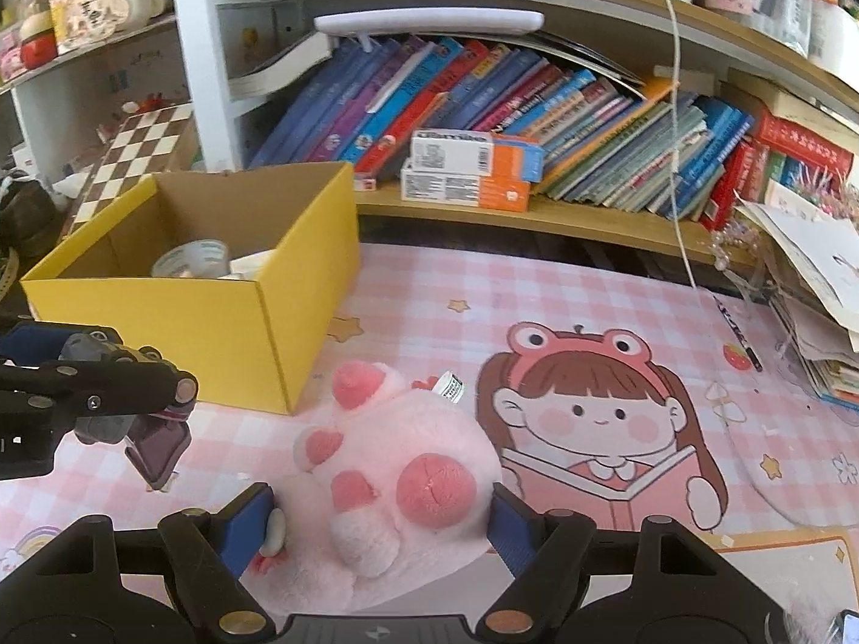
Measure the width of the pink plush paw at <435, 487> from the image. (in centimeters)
2.1
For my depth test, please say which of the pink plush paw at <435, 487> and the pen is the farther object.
pen
